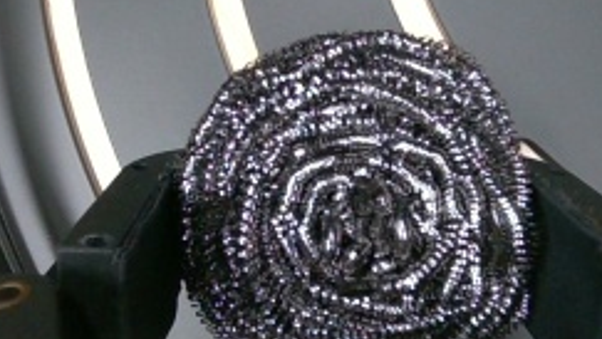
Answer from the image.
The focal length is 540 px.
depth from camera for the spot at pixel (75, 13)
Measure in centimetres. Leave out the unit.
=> 12.8
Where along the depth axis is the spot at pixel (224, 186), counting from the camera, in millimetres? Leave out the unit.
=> 71
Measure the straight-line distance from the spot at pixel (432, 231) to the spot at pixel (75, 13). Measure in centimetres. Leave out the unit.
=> 10.4
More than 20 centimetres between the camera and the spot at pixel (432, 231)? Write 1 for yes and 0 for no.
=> 0
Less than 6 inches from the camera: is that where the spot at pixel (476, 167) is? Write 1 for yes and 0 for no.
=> 1
